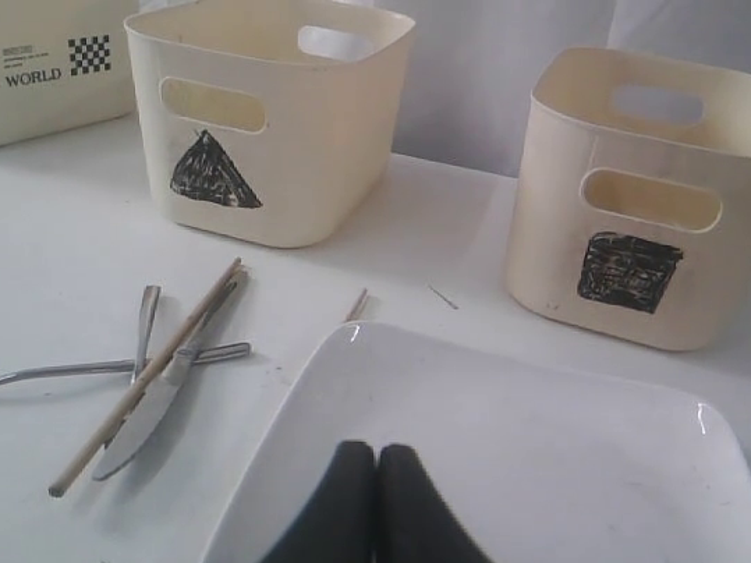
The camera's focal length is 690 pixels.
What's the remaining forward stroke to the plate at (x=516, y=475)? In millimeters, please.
203
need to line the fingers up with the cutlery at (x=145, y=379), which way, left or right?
left
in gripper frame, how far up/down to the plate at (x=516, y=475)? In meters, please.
down 0.136
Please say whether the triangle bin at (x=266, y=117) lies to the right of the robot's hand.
Nope
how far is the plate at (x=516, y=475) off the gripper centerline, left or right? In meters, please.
right 0.076
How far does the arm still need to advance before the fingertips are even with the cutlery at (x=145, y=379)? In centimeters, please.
24.3
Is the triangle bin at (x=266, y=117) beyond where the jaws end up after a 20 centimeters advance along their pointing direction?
Yep
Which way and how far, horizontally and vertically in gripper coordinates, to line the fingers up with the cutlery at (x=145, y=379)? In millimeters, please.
left 124 / down 99
